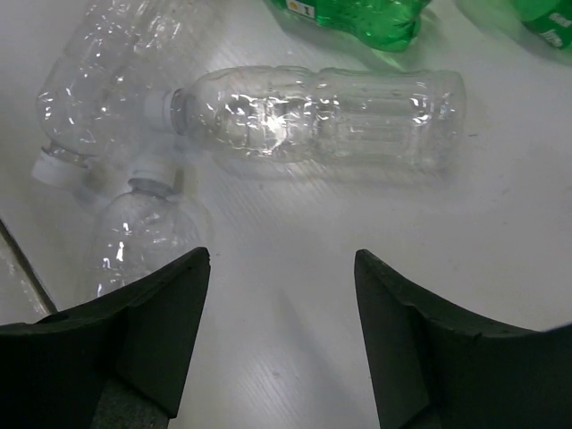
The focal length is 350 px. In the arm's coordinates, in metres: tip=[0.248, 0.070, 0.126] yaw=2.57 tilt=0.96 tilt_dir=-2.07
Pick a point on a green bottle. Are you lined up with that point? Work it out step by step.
Green bottle: pixel (386, 24)
Spot straight below the gripper: (305, 250)
Error right in the picture: about 0.058 m
Error up in the picture: about 0.150 m
Picture right, in the arm's axes = (cos(yaw), sin(yaw)) = (cos(2.57), sin(2.57)) = (-0.841, 0.541)
Picture up, in the arm's axes = (-sin(yaw), cos(yaw)) = (-0.541, -0.841)
Move = error right * picture right + error up * picture up = 0.058 * (-0.841, 0.541) + 0.150 * (-0.541, -0.841) = (-0.130, -0.095) m
New position = tip + move = (0.248, 0.070) + (-0.130, -0.095) = (0.118, -0.025) m
Length of the move = sqrt((-0.130)^2 + (-0.095)^2) = 0.161 m
Lined up (within 0.02 m)? 0.161 >= 0.02, so no
